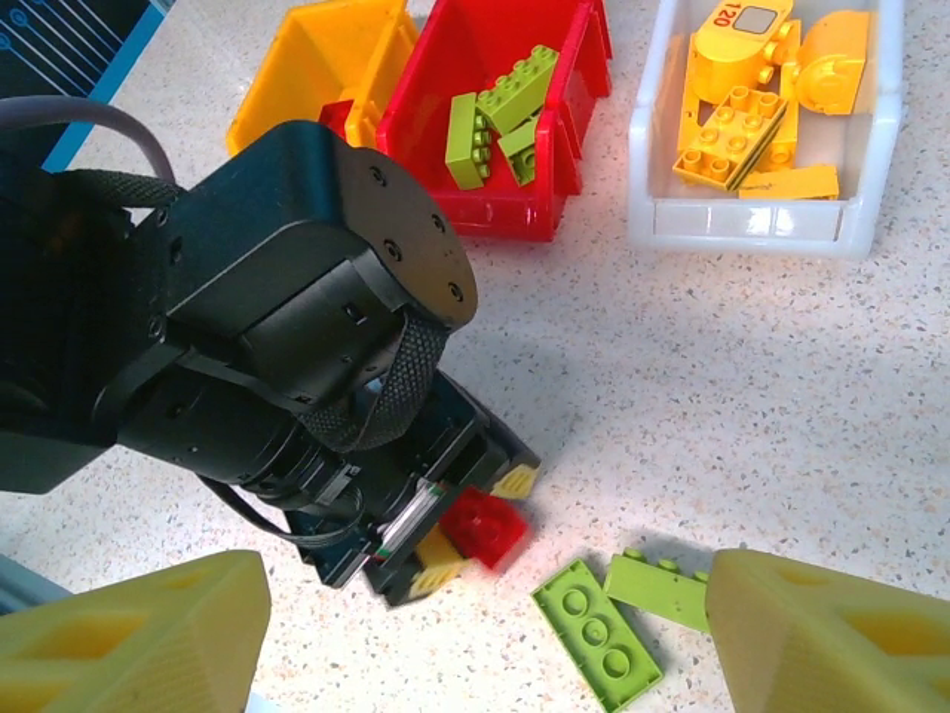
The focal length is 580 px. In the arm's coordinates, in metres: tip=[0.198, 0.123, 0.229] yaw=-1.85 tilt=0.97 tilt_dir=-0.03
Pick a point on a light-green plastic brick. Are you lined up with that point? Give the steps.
Light-green plastic brick: pixel (618, 667)
Where the gripper would land, going straight down: (636, 628)
Offset right in the image ≈ -0.011 m
Offset up in the image ≈ -0.017 m
Image right, in the arm's axes = (cos(yaw), sin(yaw)) = (cos(-1.85), sin(-1.85)) = (-0.276, -0.961)
Image up, in the arm's axes = (-sin(yaw), cos(yaw)) = (0.961, -0.276)
Move = offset right · image right + offset up · image up = -0.011 · (-0.276, -0.961) + (-0.017) · (0.961, -0.276) = (-0.013, 0.015) m
Goal = tip + move = (0.198, 0.123) + (-0.013, 0.015) = (0.185, 0.138) m
Distance to move = √((-0.013)² + 0.015²) = 0.01985 m
Lined up (within 0.02 m)? 0.01985 < 0.02, so yes
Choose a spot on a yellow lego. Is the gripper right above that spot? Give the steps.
Yellow lego: pixel (731, 141)
Where the gripper would land, going straight down: (636, 628)
Offset right in the image ≈ 0.083 m
Offset up in the image ≈ 0.233 m
Image right, in the arm's axes = (cos(yaw), sin(yaw)) = (cos(-1.85), sin(-1.85)) = (-0.276, -0.961)
Image up, in the arm's axes = (-sin(yaw), cos(yaw)) = (0.961, -0.276)
Move = offset right · image right + offset up · image up = 0.083 · (-0.276, -0.961) + 0.233 · (0.961, -0.276) = (0.201, -0.144) m
Goal = tip + move = (0.198, 0.123) + (0.201, -0.144) = (0.399, -0.021) m
Distance to move = √(0.201² + (-0.144)²) = 0.247 m
Lined up (within 0.02 m)? 0.247 ≥ 0.02, so no
